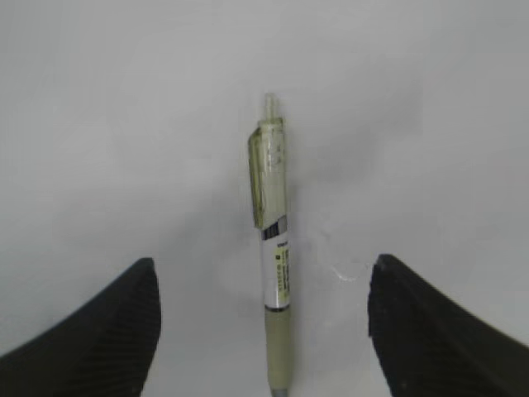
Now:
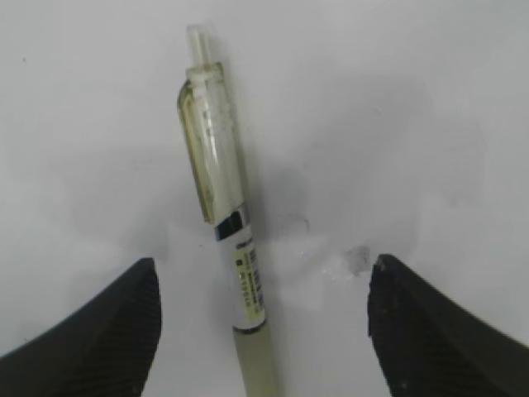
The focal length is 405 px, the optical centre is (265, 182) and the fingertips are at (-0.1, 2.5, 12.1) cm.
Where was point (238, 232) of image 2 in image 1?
[278, 236]
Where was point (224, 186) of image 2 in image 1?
[274, 201]
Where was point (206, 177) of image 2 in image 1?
[260, 194]
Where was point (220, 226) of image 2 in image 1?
[266, 230]
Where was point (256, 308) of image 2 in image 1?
[285, 293]
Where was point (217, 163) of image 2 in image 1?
[271, 185]
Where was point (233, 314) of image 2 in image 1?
[267, 296]
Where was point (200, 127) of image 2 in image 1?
[263, 159]
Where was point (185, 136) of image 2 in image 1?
[249, 164]
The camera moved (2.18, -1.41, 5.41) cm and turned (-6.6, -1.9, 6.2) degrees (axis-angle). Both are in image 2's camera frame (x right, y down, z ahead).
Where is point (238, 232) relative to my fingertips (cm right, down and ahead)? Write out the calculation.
Match in image 1: (278, 236)
Lens distortion: small
With the camera's turn undone = (278, 236) rotated by (6.6, 1.9, -6.2) degrees = (294, 187)
Shift in x = 294 − 238 = 56 px
Pixels from centre = 294 − 265 = 29 px
Depth = (focal length × move right − pixels from centre × move ahead) ÷ shift = (405 × 2.18 − 29 × 5.41) ÷ 56 = (882.9 − 156.89) ÷ 56 = 726.01 ÷ 56 = 13.0 cm
Right of the camera = (x − centre x) × depth ÷ focal length = (238 − 265) × 13.0 ÷ 405 = -0.9 cm
Down from the camera = (y − centre y) × depth ÷ focal length = (232 − 182) × 13.0 ÷ 405 = 1.6 cm
From the fingertips = (right, down, depth) − fingertips = (-0.9, 1.6, 13.0) − (-0.1, 2.5, 12.1) = (-0.8, -0.9, 0.9) cm
Would closing now pinch that exact spot? maybe
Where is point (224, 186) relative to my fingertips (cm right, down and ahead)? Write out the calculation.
Match in image 1: (274, 201)
Lens distortion: small
With the camera's turn undone = (274, 201) rotated by (6.6, 1.9, -6.2) degrees = (287, 153)
Shift in x = 287 − 224 = 63 px
Pixels from centre = 287 − 265 = 22 px
Depth = (focal length × move right − pixels from centre × move ahead) ÷ shift = (405 × 2.18 − 22 × 5.41) ÷ 63 = (882.9 − 119.02) ÷ 63 = 763.88 ÷ 63 = 12.1 cm
Right of the camera = (x − centre x) × depth ÷ focal length = (224 − 265) × 12.1 ÷ 405 = -1.2 cm
Down from the camera = (y − centre y) × depth ÷ focal length = (186 − 182) × 12.1 ÷ 405 = 0.1 cm
From the fingertips = (right, down, depth) − fingertips = (-1.2, 0.1, 12.1) − (-0.1, 2.5, 12.1) = (-1.1, -2.4, 0.0) cm
Would closing now pinch that exact spot? no
